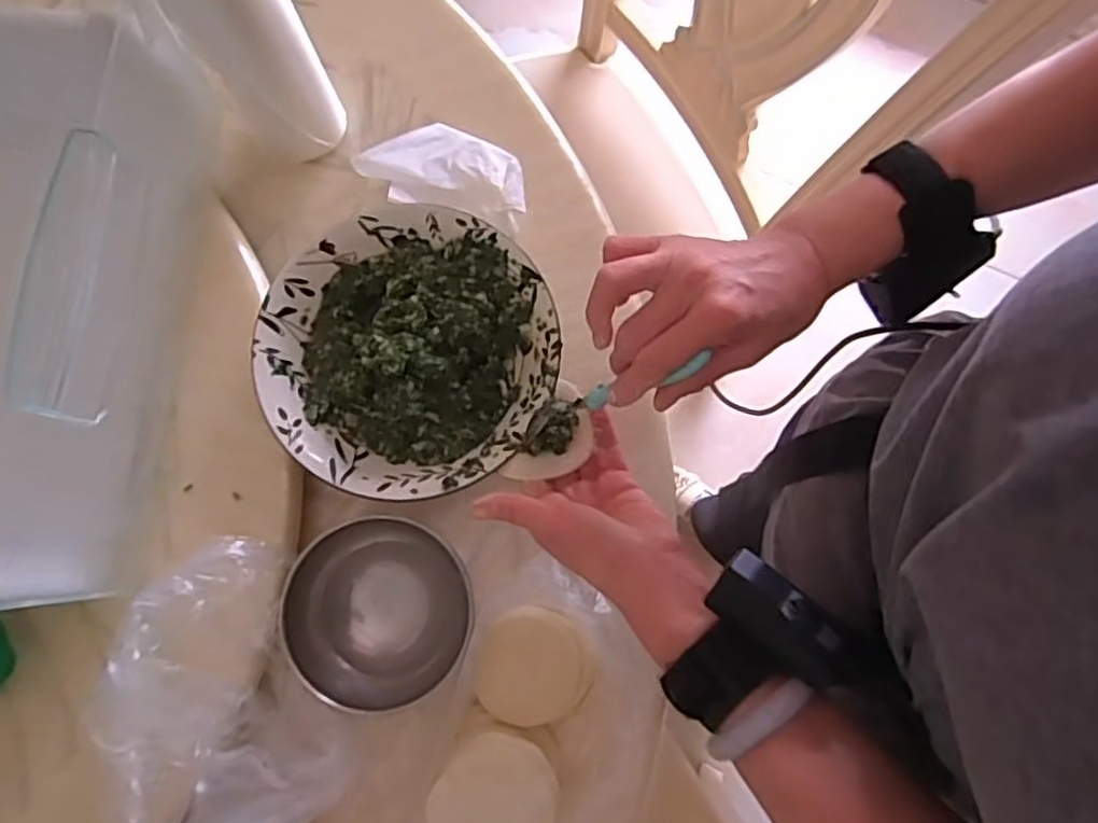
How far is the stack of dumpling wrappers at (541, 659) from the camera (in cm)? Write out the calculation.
Endpoints: (534, 605), (534, 727)
True size ≈ 8.4 cm
Size in pixels = 727 − 605 = 122 px
Focal length ≈ 730 px
Distance from the camera = focal length × true size / size in pixels = 730 × 8.4 / 122 = 50.3 cm
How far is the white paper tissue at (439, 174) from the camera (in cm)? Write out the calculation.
Endpoints: (352, 159), (524, 186)
True size ≈ 13.8 cm
Size in pixels = √((524 − 352)² + (186 − 159)²) = 174 px
Distance from the camera = focal length × true size / size in pixels = 730 × 13.8 / 174 = 57.9 cm
